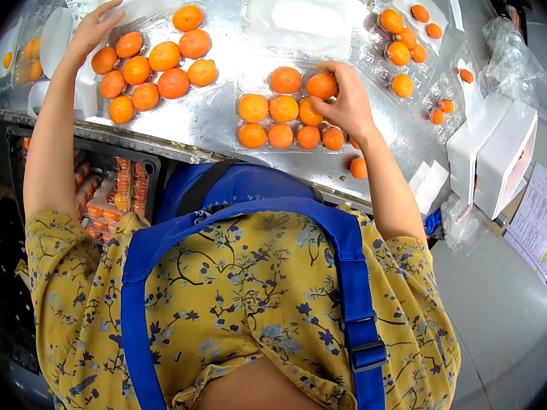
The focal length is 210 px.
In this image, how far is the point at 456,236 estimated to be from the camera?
0.69 metres

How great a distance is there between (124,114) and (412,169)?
73.0 centimetres

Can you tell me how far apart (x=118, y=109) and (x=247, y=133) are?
0.24 meters

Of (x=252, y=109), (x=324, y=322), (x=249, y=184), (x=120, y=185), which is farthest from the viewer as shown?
(x=120, y=185)

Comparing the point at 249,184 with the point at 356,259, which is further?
the point at 249,184

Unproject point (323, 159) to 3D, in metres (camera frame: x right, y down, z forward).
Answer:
(0.115, -0.104, 0.464)

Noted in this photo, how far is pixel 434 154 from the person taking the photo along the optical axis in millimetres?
518

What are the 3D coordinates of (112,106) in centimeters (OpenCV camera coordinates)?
(-28.0, -16.8, 25.4)

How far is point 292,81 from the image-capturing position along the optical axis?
11.87 inches

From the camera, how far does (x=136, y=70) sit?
233 mm

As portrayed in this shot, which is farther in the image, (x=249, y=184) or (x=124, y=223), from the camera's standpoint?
(x=249, y=184)

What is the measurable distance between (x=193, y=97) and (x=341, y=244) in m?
0.34

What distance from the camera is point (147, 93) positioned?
10.20 inches

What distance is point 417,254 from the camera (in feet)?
0.77

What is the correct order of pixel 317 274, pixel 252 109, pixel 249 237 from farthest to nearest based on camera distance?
pixel 252 109 > pixel 249 237 > pixel 317 274

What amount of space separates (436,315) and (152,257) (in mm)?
262

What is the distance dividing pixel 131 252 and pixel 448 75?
29.89 inches

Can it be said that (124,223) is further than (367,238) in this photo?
No

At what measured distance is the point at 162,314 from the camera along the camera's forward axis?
0.424 ft

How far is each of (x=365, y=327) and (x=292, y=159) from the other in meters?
0.37

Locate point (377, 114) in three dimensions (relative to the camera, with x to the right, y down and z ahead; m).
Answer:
(0.239, -0.209, 0.409)

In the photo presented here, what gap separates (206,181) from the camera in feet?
1.10

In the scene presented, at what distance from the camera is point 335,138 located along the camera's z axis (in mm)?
386
